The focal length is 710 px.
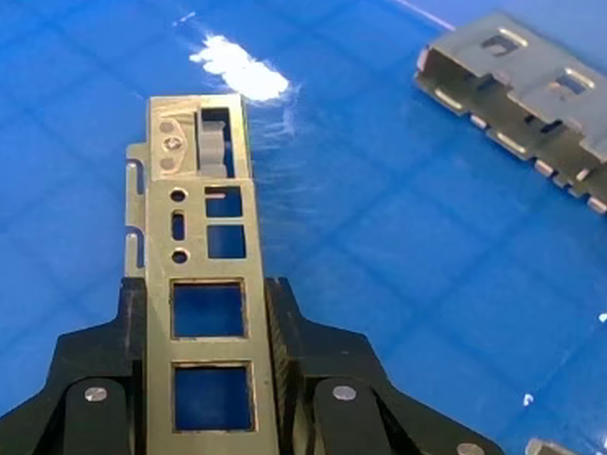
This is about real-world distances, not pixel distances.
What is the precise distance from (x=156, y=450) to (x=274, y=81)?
0.15 meters

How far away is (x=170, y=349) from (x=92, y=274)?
0.05m

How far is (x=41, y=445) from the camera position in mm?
103

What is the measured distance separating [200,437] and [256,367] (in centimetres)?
2.1

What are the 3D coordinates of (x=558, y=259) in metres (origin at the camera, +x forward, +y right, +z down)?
(0.221, 0.071, 0.010)

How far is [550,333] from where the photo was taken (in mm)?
204

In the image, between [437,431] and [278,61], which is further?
[278,61]

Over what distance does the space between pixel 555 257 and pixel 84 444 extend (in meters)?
0.16

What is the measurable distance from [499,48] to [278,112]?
0.243 feet

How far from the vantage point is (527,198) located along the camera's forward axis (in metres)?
0.23

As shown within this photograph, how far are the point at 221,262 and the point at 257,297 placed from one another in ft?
0.04

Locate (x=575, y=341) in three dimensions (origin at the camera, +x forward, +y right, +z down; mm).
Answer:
(204, 70, 31)

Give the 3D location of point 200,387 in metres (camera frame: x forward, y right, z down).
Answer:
(0.159, -0.024, 0.036)

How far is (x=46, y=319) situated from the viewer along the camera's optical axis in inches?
7.15

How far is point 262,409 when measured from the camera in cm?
15.1

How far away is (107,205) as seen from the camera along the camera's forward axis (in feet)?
0.68

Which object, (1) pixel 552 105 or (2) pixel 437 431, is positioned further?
(1) pixel 552 105

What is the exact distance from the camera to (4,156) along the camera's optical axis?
0.21m

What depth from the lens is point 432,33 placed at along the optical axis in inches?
10.92

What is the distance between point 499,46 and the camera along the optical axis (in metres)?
0.26
